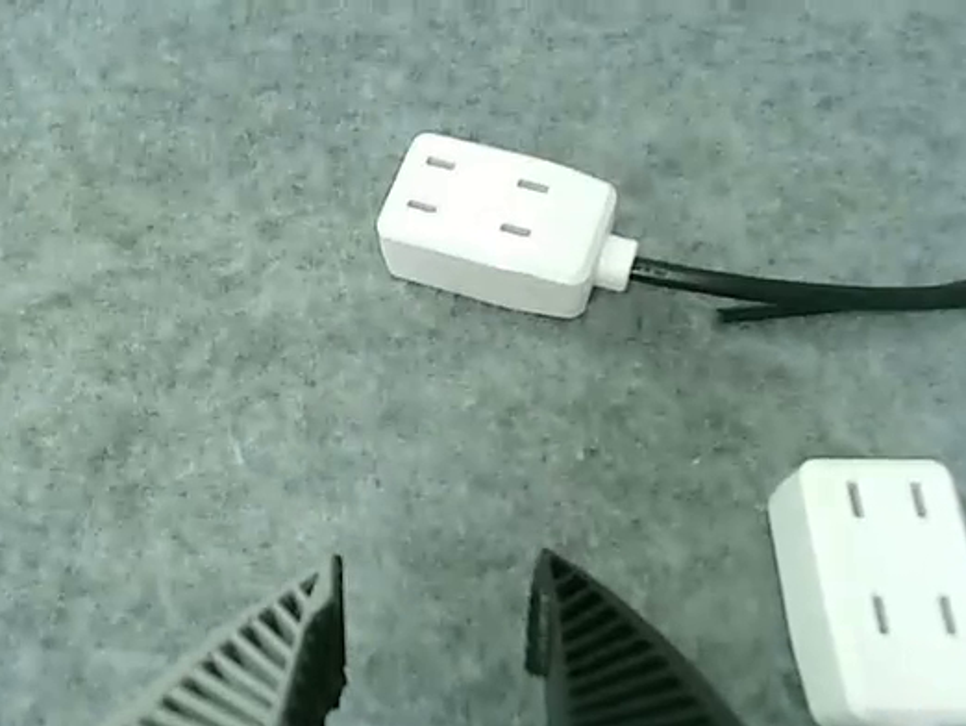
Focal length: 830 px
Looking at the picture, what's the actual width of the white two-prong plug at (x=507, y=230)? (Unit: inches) 1.3in
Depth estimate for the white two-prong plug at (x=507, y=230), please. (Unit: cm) 18.1cm
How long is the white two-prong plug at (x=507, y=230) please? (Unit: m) 0.056m
